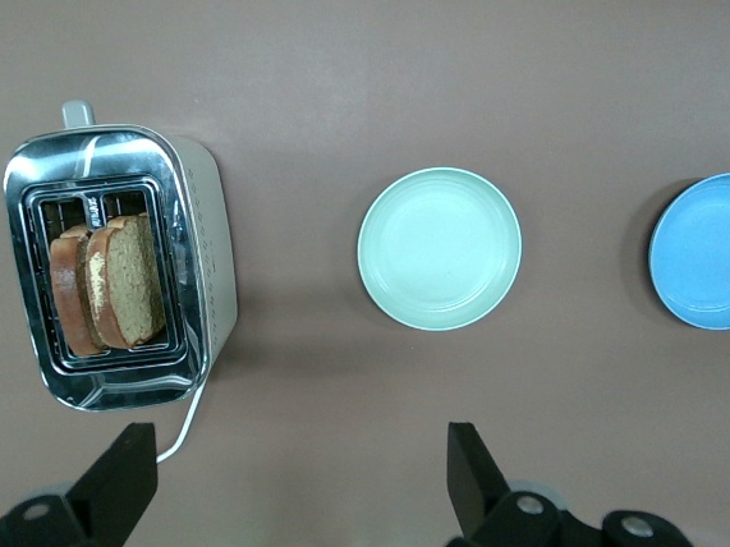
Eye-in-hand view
> which direction should the robot hand go, and how much, to face the slice near (122, 269) straight on
Report lengths in cm. A rough figure will do. Digits only. Positive means right and up.
-16, 2
> Is the toaster near (88, 173) on the gripper's right or left side?
left
> Distance from the jaw tips to the toaster near (88, 173) along the approach axis (cm)? A rough figure will do. Digits only.
25
> wrist cam: the toaster near (88, 173) above or below the jaws' center line, how far
Report lengths in cm. A rough figure will do. Digits only. Use signs: + is up.
10
